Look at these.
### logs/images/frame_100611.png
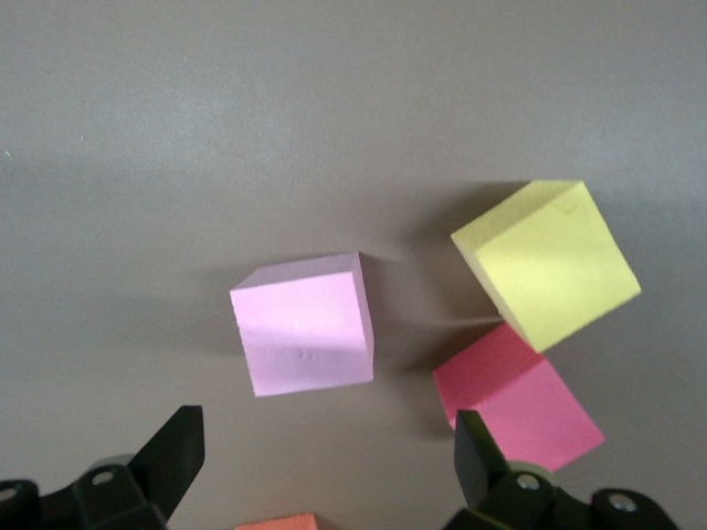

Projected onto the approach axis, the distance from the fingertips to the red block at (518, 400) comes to 0.059 m.
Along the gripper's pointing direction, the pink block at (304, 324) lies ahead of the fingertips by 0.056 m.
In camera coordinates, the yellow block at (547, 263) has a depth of 0.206 m.
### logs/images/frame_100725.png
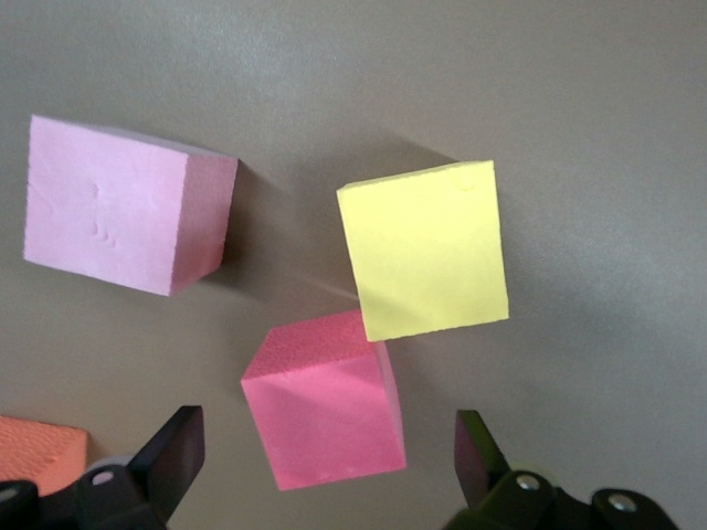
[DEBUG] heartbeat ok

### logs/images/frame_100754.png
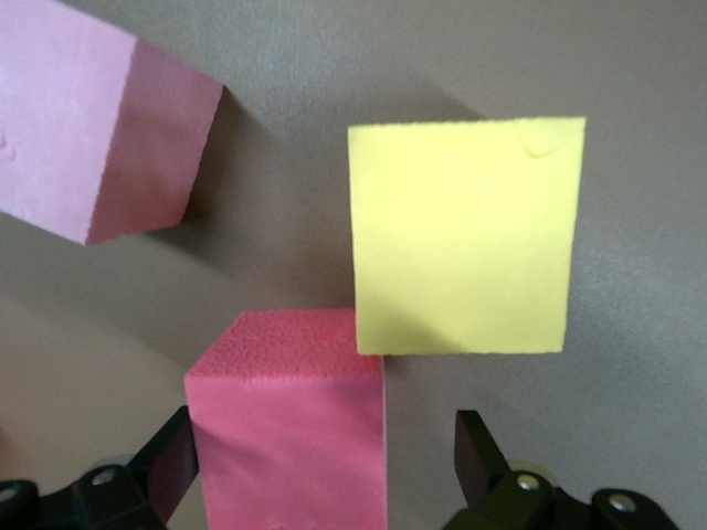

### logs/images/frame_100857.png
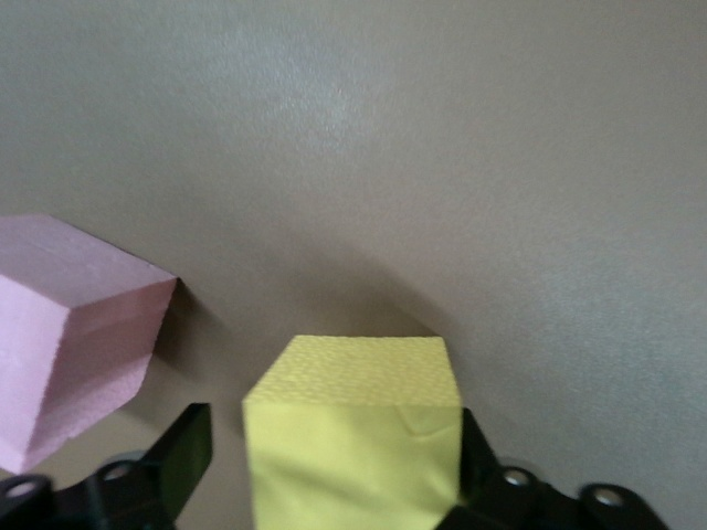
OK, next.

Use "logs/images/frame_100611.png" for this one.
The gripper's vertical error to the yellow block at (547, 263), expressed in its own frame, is 0.061 m up.
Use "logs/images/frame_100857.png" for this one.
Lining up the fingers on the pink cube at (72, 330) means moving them 0.075 m to the left and 0.047 m up.
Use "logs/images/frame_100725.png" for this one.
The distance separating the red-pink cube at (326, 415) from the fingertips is 0.024 m.
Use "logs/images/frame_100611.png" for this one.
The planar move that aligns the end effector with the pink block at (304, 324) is 0.016 m to the left and 0.030 m up.
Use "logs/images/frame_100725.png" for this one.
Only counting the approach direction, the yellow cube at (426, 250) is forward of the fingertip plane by 0.010 m.
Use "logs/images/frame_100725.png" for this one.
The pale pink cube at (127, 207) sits 0.119 m from the gripper's fingertips.
